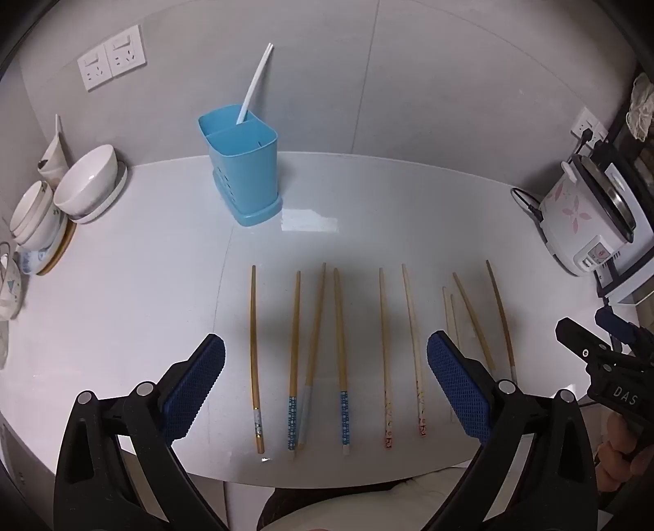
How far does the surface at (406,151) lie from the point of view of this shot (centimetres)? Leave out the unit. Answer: 45.2
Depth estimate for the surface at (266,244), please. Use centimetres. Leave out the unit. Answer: 35.1
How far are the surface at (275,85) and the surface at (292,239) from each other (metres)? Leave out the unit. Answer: 0.263
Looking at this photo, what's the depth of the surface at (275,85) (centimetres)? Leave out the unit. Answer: 32.9
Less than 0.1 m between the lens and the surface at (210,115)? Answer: No.
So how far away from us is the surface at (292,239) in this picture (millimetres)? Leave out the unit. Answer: 358
